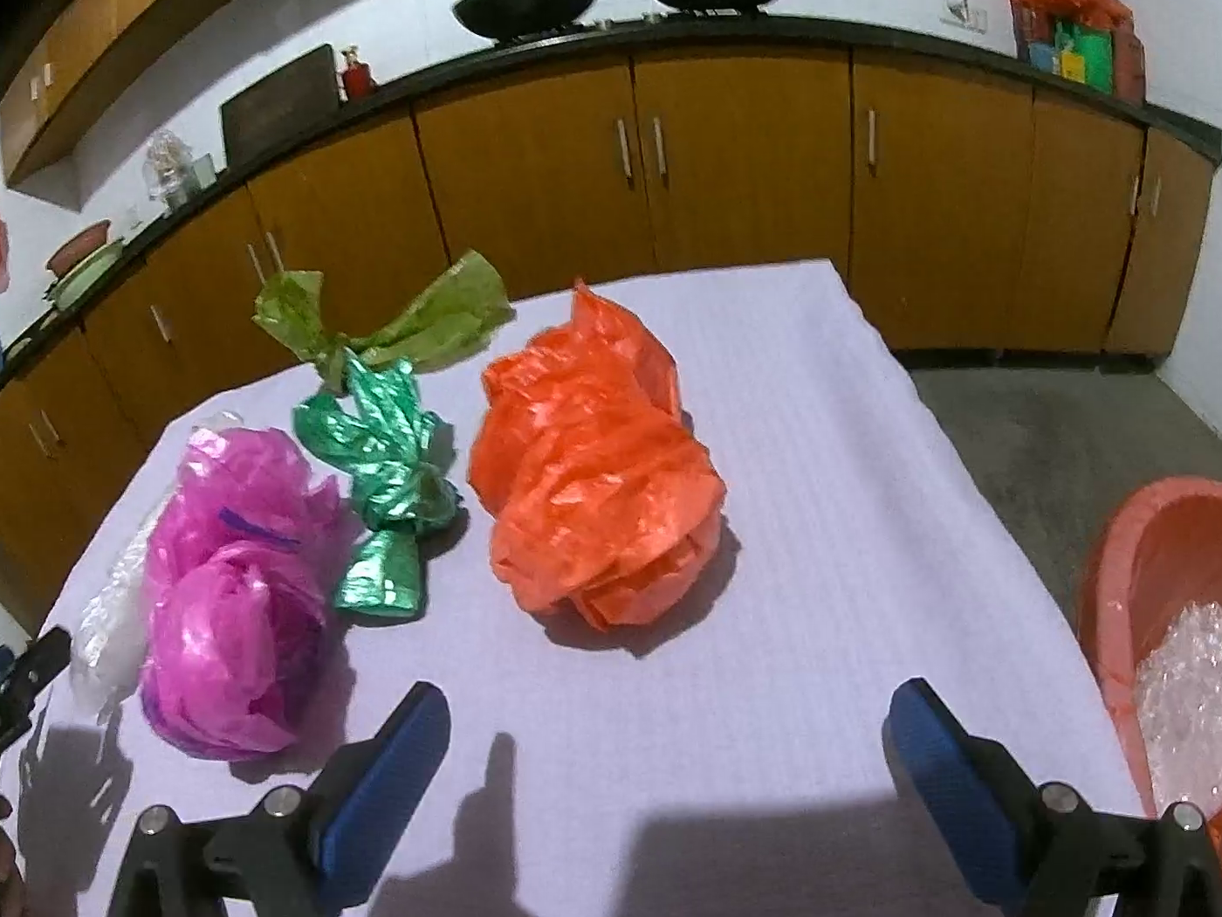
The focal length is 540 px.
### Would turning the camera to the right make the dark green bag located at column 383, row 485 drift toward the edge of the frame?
yes

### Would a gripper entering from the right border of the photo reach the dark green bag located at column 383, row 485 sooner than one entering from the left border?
no

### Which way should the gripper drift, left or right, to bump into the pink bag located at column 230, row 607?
left

